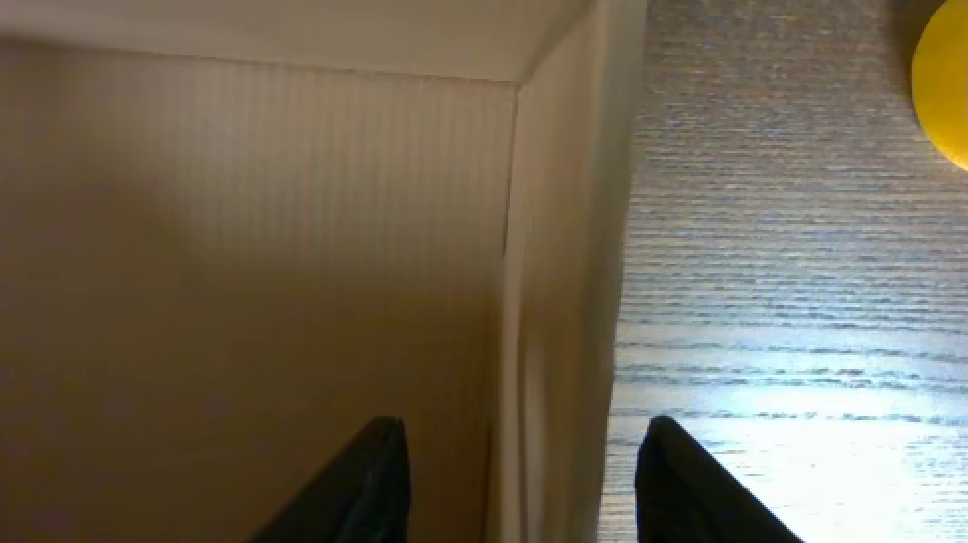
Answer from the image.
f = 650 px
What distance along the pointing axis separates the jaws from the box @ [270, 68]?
0.083 meters
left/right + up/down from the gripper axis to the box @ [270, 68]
0.063 meters left, 0.037 meters up
